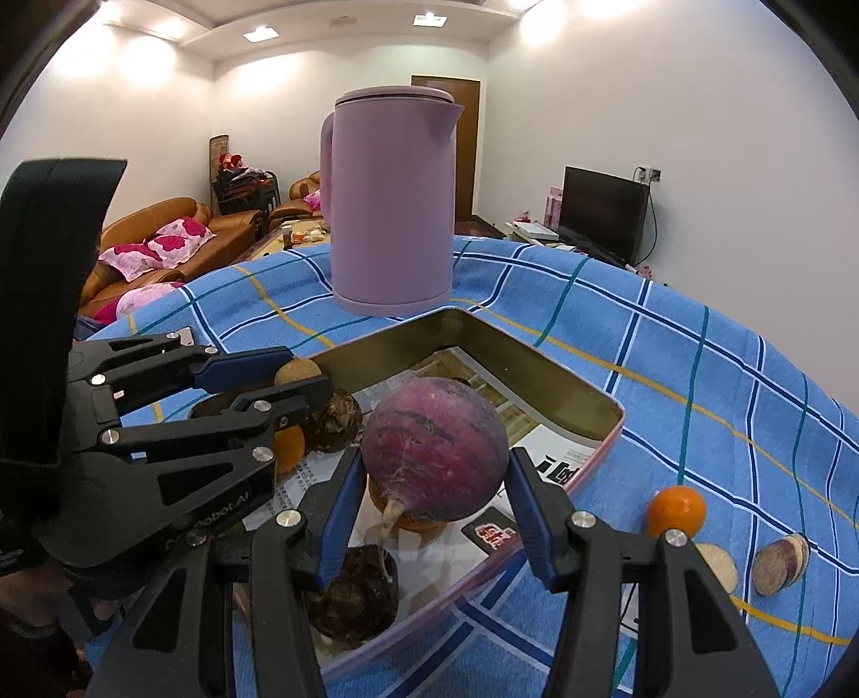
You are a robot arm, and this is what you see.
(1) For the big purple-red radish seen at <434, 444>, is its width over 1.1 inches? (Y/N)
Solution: Y
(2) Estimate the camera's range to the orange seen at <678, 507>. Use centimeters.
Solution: 12.7 centimeters
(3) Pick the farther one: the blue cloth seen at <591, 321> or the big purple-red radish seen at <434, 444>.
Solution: The blue cloth
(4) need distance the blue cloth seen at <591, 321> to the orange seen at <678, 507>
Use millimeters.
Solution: 207 millimeters
